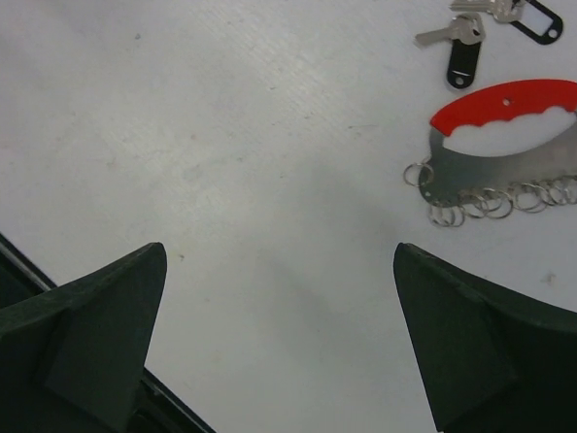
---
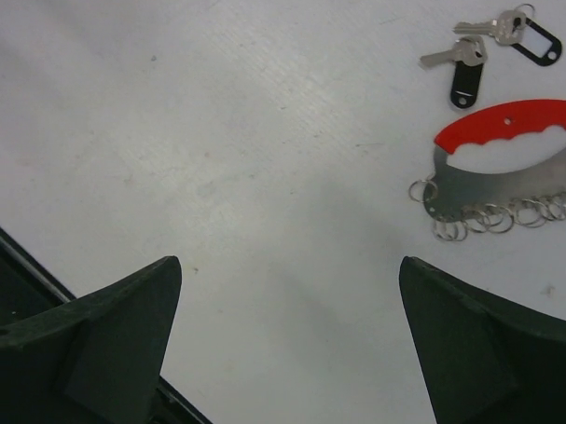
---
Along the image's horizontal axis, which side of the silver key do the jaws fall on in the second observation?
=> Left.
